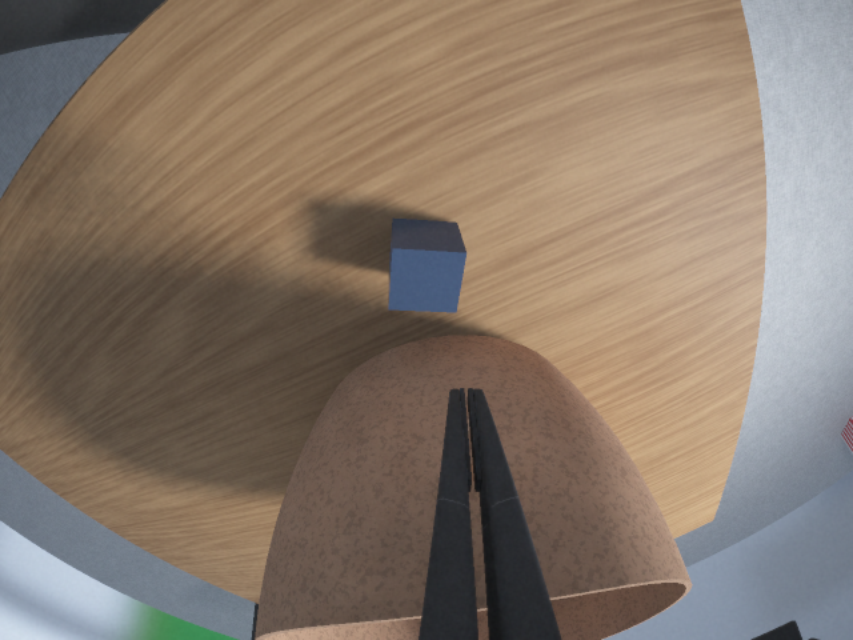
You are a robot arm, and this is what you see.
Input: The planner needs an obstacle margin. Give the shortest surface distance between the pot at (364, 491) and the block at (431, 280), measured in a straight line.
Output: 2.7 cm.
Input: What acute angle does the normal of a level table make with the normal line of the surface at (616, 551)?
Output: 89°.
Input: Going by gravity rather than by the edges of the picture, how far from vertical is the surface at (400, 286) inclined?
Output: 90°.
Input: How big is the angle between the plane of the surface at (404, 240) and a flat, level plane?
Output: 90°.
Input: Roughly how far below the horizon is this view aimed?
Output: 52°.
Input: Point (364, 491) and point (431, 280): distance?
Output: 8.4 cm.
